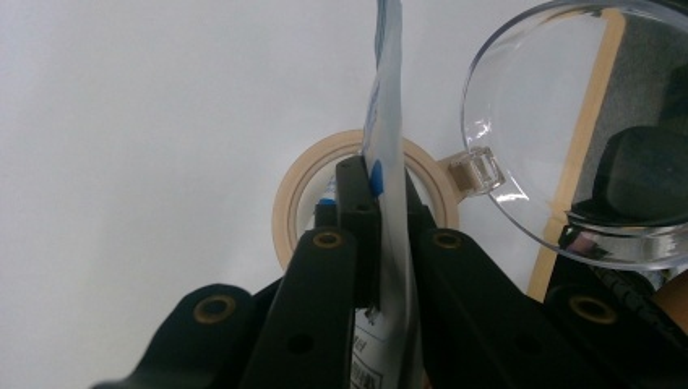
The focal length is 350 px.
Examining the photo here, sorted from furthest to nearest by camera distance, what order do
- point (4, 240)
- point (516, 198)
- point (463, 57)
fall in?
point (463, 57), point (4, 240), point (516, 198)

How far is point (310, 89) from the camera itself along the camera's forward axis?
9.56 inches

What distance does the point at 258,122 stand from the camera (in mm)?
237

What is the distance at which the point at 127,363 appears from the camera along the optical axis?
217mm

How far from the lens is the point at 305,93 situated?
0.242m

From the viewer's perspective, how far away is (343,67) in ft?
0.810

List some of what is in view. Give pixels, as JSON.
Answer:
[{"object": "packet", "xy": [388, 122]}, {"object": "clear lid", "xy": [568, 122]}]

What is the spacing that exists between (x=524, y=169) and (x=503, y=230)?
0.049 metres

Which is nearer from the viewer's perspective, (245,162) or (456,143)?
(245,162)

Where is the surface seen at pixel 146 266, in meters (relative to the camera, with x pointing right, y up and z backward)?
(-0.125, -0.046, -0.222)

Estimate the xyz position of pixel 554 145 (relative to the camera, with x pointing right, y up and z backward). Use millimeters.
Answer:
(161, 38, -268)

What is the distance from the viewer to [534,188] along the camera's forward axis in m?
0.263

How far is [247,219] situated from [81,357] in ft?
0.425

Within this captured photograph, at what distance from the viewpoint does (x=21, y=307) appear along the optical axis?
212 mm

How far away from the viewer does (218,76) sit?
0.771ft

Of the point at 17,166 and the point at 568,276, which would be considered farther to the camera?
the point at 568,276

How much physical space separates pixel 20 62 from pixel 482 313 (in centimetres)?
29.7

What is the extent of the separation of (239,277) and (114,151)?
114mm
